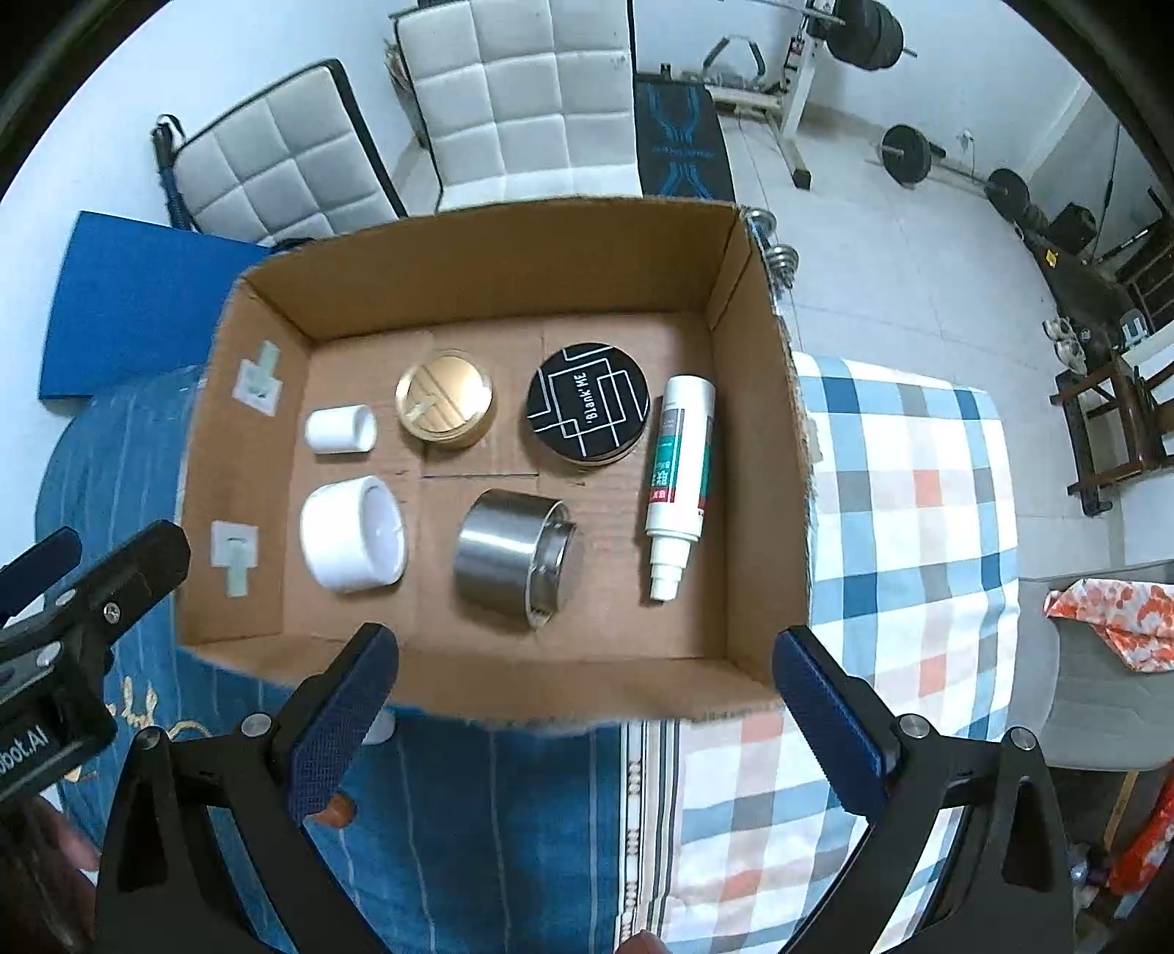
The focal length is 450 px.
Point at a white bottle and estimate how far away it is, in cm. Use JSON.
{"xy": [679, 488], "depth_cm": 24.2}
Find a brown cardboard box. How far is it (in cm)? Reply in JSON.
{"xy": [658, 279], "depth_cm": 26.1}
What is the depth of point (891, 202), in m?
1.178
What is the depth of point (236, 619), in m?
0.226
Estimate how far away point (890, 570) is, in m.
0.262
